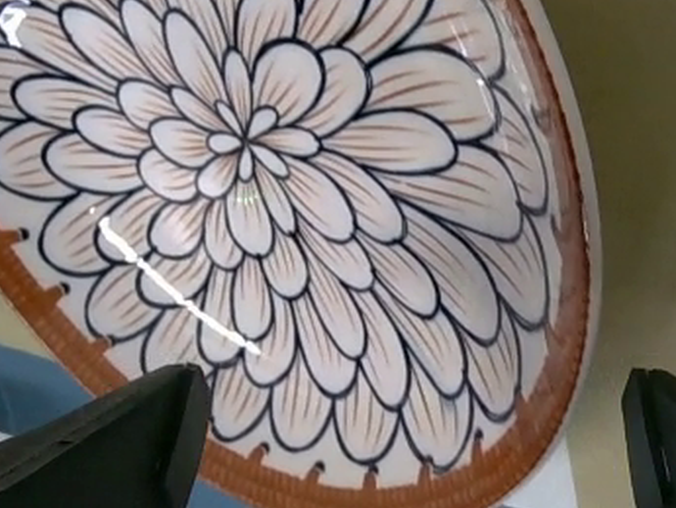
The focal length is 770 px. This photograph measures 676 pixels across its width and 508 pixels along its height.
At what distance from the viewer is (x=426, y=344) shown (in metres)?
0.192

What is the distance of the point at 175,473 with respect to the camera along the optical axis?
0.143 metres

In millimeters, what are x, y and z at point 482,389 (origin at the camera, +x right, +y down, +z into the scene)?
(33, 31, 174)

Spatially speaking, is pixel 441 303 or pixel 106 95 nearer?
pixel 441 303

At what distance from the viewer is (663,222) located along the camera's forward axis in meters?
0.148

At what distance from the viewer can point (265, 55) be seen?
182 millimetres

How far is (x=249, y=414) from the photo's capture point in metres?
0.236

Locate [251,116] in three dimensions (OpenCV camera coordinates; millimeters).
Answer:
(-20, -33, 194)

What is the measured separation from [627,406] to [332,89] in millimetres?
94

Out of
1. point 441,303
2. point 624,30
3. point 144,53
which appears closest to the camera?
point 624,30

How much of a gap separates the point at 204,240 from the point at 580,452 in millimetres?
121

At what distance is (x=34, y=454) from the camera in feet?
0.341

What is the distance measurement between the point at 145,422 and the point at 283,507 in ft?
0.335

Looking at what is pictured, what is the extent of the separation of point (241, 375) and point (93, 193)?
2.80 inches

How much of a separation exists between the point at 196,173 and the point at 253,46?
0.047 meters

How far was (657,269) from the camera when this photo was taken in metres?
0.153

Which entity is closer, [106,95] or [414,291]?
[414,291]

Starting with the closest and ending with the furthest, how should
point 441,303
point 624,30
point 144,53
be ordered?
point 624,30, point 441,303, point 144,53

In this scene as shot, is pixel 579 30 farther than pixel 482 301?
No

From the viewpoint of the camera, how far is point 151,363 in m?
0.250

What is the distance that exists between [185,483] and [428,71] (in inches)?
3.69

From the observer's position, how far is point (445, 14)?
14.5 centimetres

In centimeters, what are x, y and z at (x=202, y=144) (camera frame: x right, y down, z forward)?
(-3.5, -2.9, 21.0)
